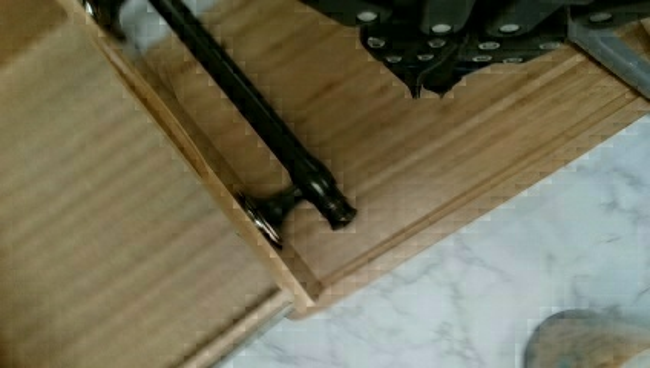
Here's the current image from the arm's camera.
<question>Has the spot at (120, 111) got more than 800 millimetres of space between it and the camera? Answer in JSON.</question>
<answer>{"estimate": false}</answer>
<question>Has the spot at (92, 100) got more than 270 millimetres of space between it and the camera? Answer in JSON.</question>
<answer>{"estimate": true}</answer>
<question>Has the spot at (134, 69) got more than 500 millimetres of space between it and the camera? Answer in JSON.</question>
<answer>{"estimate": false}</answer>
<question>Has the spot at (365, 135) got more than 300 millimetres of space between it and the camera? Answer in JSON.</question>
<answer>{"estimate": true}</answer>
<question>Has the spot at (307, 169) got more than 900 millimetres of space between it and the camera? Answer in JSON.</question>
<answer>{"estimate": false}</answer>
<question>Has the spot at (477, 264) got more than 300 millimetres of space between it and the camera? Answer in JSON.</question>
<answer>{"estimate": true}</answer>
